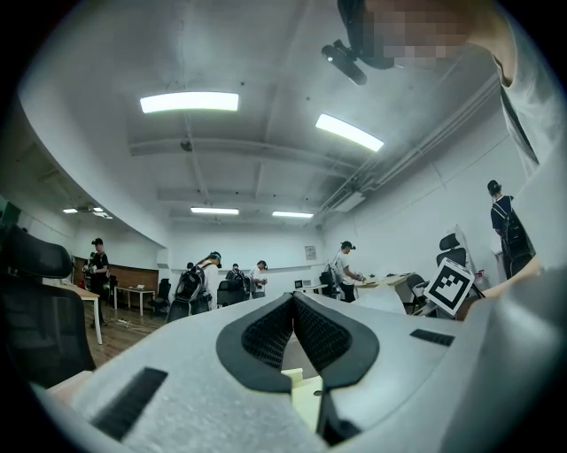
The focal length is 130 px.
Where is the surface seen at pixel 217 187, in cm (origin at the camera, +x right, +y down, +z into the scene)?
(-182.9, -107.5, 321.2)

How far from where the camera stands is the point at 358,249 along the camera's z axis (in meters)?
3.740

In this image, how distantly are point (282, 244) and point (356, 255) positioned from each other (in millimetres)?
2558

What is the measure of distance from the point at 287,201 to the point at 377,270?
3246 mm

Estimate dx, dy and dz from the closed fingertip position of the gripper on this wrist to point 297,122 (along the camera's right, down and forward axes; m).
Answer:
(0.177, -1.970, 1.945)

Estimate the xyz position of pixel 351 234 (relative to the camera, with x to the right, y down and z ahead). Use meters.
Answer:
(2.066, 0.230, 4.061)

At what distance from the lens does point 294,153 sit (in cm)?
261.6

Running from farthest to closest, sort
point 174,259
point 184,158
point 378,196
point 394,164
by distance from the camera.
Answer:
point 174,259, point 378,196, point 394,164, point 184,158

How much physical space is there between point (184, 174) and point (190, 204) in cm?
106.8

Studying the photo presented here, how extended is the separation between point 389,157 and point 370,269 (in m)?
2.985

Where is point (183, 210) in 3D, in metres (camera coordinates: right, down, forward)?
(-3.397, -0.584, 3.752)

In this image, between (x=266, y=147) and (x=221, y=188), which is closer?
(x=266, y=147)

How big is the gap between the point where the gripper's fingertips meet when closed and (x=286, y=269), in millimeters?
4793

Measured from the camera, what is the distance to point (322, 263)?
5117 mm

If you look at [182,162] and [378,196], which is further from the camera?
[378,196]

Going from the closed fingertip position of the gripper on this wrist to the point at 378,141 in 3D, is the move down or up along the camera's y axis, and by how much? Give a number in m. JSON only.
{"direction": "up", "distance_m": 1.401}

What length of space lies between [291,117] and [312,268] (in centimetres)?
470.8

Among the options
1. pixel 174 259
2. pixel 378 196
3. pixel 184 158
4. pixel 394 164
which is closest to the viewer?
pixel 184 158

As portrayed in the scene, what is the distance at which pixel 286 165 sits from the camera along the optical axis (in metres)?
2.927

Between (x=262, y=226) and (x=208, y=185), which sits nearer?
(x=208, y=185)

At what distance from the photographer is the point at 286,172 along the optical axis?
3137 millimetres

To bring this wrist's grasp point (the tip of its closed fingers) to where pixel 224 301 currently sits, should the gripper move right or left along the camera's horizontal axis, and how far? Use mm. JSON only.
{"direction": "left", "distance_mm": 1009}

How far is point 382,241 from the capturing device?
3029mm

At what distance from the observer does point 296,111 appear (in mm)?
1878

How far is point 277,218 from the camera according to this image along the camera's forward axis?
4773 millimetres

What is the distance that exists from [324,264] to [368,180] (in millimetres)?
3548

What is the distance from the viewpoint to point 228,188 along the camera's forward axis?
10.848ft
